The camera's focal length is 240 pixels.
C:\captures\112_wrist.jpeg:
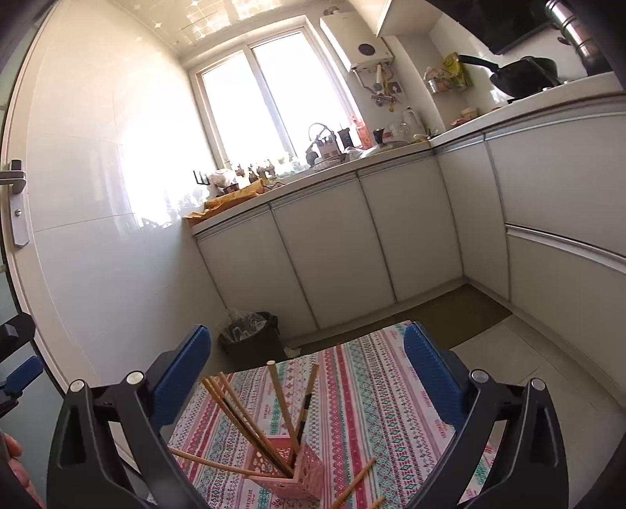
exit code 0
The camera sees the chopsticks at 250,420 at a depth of 26.9 centimetres.
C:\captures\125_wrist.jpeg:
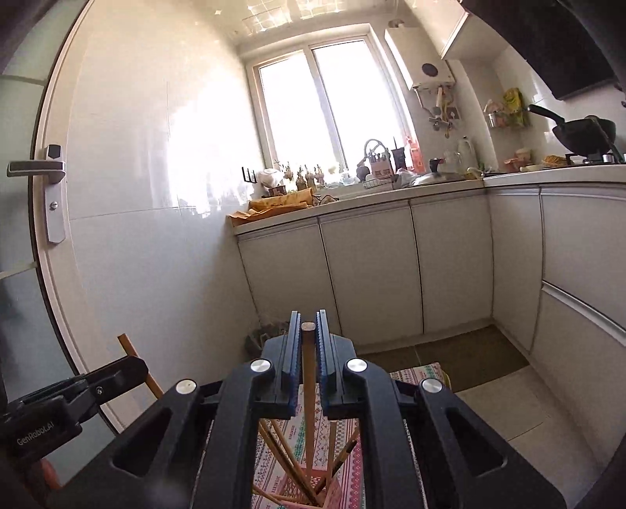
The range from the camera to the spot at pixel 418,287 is 100.4 centimetres.
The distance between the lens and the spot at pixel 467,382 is 72.6 centimetres.
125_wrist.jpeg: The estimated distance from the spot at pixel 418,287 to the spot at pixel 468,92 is 126.4 centimetres.
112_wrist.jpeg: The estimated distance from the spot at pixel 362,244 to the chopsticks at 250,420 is 88.6 centimetres.
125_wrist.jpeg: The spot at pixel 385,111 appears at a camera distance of 143.7 centimetres.
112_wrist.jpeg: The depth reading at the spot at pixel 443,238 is 102.4 centimetres.
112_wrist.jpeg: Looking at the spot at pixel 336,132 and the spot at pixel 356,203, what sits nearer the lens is the spot at pixel 356,203.
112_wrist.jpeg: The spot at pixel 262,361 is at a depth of 91.7 centimetres.
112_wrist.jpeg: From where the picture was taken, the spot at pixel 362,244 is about 104.6 centimetres away.
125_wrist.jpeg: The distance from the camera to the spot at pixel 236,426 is 5.1 centimetres.
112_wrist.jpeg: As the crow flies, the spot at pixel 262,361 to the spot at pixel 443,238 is 98.7 centimetres.
